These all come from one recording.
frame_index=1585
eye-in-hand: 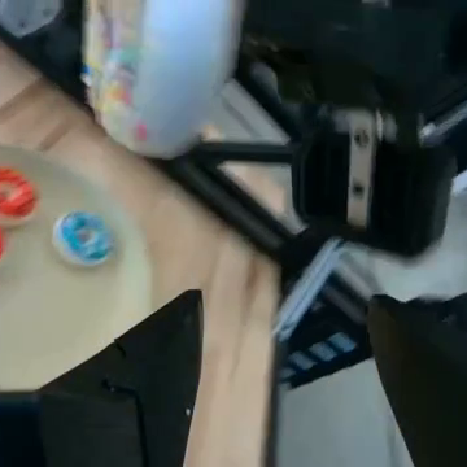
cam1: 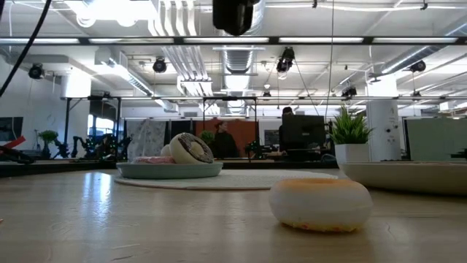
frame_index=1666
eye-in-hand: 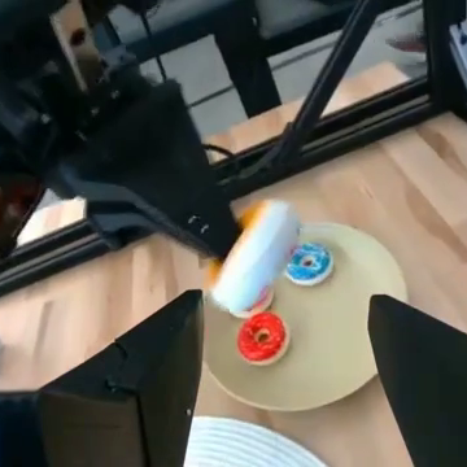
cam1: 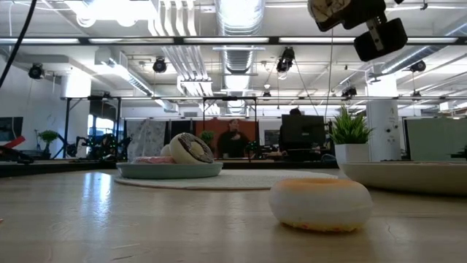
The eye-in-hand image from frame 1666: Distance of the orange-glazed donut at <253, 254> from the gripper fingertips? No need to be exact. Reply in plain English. It's 62 millimeters.
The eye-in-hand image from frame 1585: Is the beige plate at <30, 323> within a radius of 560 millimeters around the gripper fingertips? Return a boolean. True
